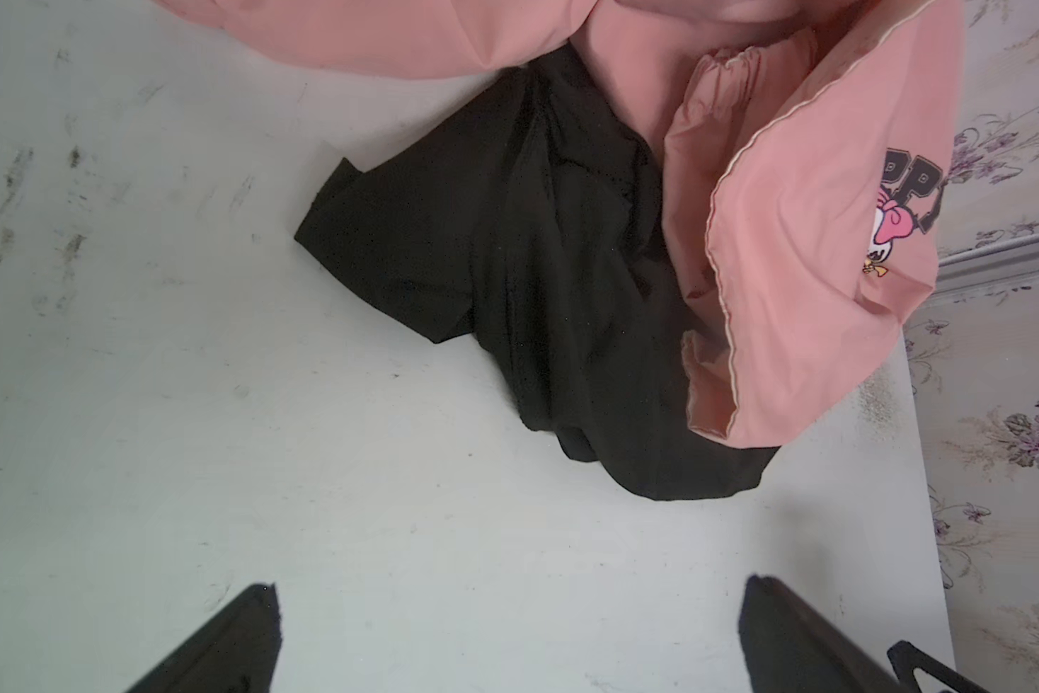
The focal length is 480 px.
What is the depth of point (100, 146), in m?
0.156
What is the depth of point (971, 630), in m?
0.587
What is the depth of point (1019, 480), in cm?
58.5
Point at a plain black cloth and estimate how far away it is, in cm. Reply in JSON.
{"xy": [497, 236], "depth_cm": 21.7}
